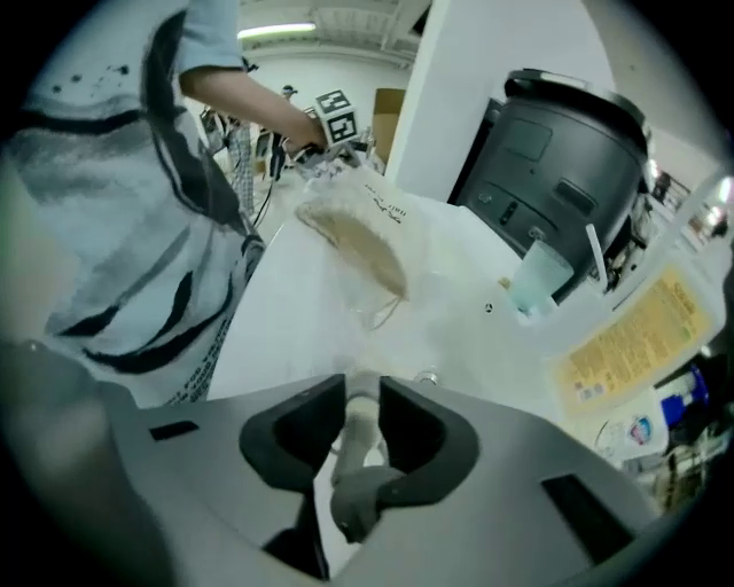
Need depth of the spot at pixel column 429, row 178 from the camera. (Unit: cm)
57.2 cm
Is the spot at pixel column 523, row 224 nearer the camera than the spot at pixel column 455, row 245, or is it the reverse?
the spot at pixel column 455, row 245
How far is the spot at pixel column 429, row 178 to the spot at pixel column 523, row 224? (Unit: cm)
37.0 cm
Give the depth of the spot at pixel column 381, row 137 relative to the camera. (Unit: cm)
127.4 cm
Would you say the spot at pixel column 408, row 161 sits under 90 cm away from the camera? Return a boolean.
true
Which is the closer of the two, the spot at pixel column 319, row 133 or the spot at pixel column 329, row 391?
the spot at pixel column 329, row 391
Quick check: how far is the spot at pixel column 408, row 161 from the spot at pixel column 319, row 133? (Unit: cm)
39.6 cm
